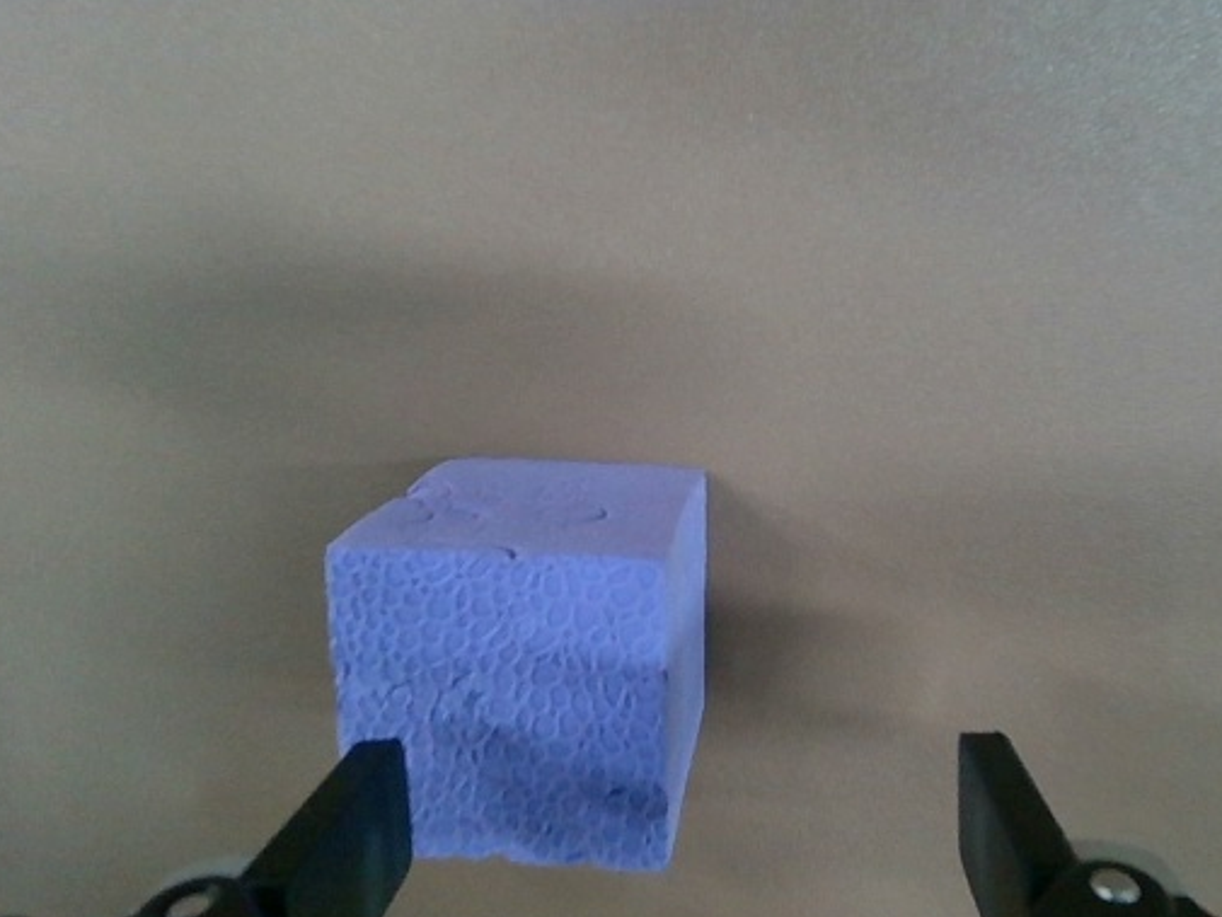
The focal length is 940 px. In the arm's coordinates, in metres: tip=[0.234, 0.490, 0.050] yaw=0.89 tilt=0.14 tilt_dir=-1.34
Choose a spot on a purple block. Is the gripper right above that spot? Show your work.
Purple block: pixel (521, 695)
Spot straight below the gripper: (687, 748)
Offset right in the picture ≈ -0.025 m
Offset up in the picture ≈ 0.017 m
Picture right, in the arm's axes = (cos(yaw), sin(yaw)) = (cos(0.89), sin(0.89)) = (0.629, 0.777)
Picture up, in the arm's axes = (-sin(yaw), cos(yaw)) = (-0.777, 0.629)
Move = offset right × picture right + offset up × picture up = -0.025 × (0.629, 0.777) + 0.017 × (-0.777, 0.629) = (-0.029, -0.009) m
New position = tip + move = (0.234, 0.490) + (-0.029, -0.009) = (0.205, 0.481) m
Length of the move = √((-0.029)² + (-0.009)²) = 0.030 m
Lined up (within 0.02 m)? 0.030 ≥ 0.02, so no
